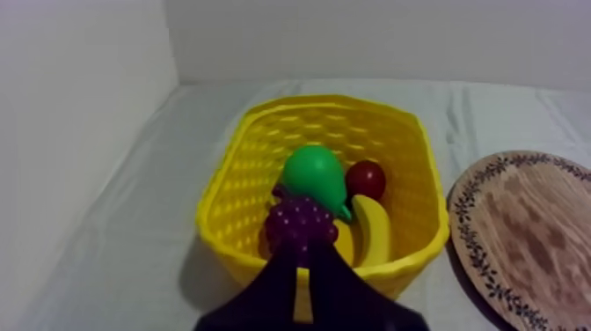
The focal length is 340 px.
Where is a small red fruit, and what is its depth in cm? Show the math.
Position in the image: (366, 179)
Endpoints: (346, 180), (385, 180)
Apparent size = 385 - 346 = 39 px
Physical size: about 4.6 cm
Distance from the camera = focal length * physical size / apparent size = 340 * 4.6 / 39 = 40.1 cm
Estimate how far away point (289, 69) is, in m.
0.71
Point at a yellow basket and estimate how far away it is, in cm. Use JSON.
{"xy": [237, 176], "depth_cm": 33.9}
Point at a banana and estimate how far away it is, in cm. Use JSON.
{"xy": [374, 231], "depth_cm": 32.6}
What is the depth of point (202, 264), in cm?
35.4
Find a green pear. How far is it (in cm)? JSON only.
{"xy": [315, 174], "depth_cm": 36.5}
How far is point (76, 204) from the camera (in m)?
0.42
